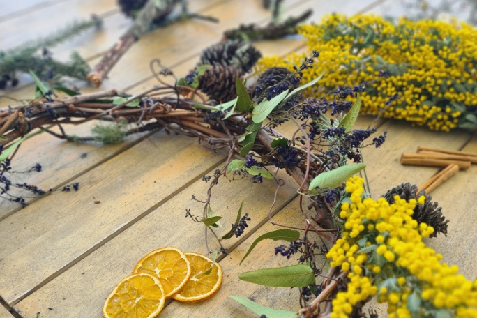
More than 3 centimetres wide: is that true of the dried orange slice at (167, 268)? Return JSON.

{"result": true}

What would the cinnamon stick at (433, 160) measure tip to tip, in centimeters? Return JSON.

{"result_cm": 7.6}

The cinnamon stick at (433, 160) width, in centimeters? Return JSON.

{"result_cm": 1.2}

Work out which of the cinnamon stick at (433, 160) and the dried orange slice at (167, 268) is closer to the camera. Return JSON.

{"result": "dried orange slice"}

